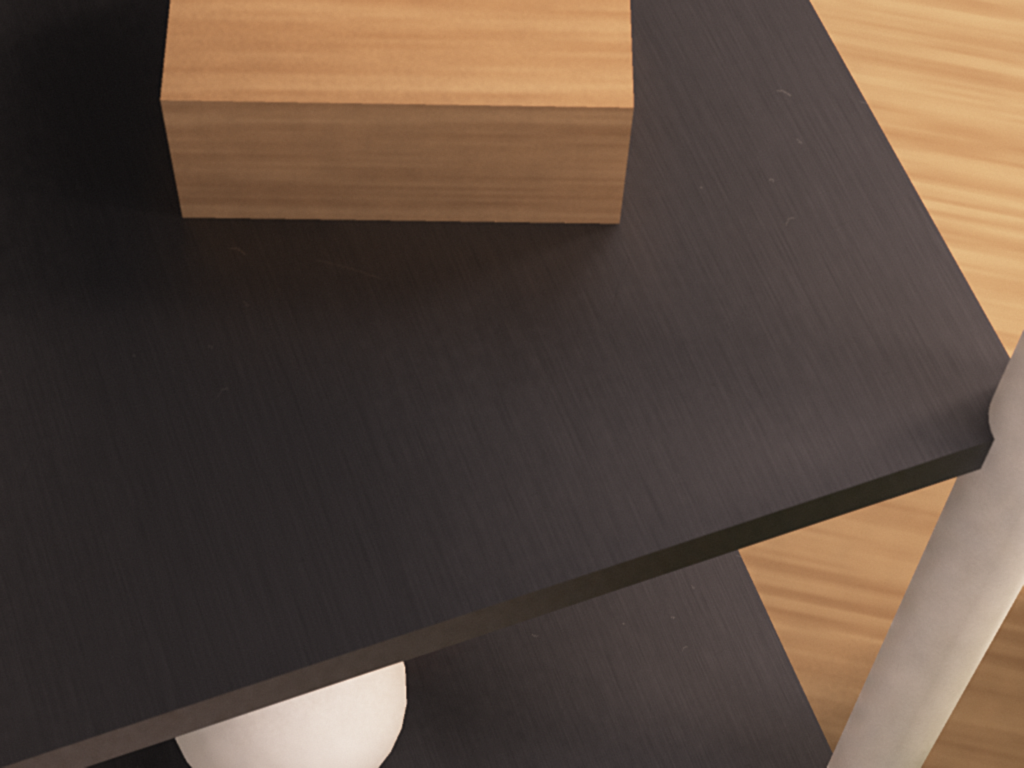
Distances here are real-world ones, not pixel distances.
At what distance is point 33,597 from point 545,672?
227 millimetres

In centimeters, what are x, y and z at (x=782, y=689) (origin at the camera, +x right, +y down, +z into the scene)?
(7.0, 7.9, 55.0)

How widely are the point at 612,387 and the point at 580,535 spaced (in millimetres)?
29

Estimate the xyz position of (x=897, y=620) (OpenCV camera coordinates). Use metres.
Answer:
(0.079, 0.049, 0.439)

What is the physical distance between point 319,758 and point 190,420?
0.154m

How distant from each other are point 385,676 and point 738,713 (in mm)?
100

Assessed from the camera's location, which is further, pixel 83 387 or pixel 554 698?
pixel 554 698

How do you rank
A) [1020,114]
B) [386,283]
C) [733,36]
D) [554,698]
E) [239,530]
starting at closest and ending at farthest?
1. [239,530]
2. [386,283]
3. [733,36]
4. [554,698]
5. [1020,114]

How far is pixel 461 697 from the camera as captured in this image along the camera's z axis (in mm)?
547

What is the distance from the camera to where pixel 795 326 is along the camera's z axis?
14.69 inches

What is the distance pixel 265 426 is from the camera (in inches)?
14.19

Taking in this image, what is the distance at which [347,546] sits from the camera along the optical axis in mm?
350

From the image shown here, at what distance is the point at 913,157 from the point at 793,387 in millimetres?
299

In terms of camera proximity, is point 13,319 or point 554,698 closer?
point 13,319

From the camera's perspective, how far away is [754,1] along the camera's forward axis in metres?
0.409

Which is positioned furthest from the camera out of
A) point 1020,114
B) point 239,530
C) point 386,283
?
point 1020,114

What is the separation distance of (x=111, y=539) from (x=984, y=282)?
34.9cm

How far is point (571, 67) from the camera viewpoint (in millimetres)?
357

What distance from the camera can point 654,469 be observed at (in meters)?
0.358

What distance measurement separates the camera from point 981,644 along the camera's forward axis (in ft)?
1.399

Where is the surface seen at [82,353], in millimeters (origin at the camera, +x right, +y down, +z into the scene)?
(-74, -5, 367)

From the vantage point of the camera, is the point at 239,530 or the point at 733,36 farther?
the point at 733,36

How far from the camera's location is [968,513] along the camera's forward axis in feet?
1.260
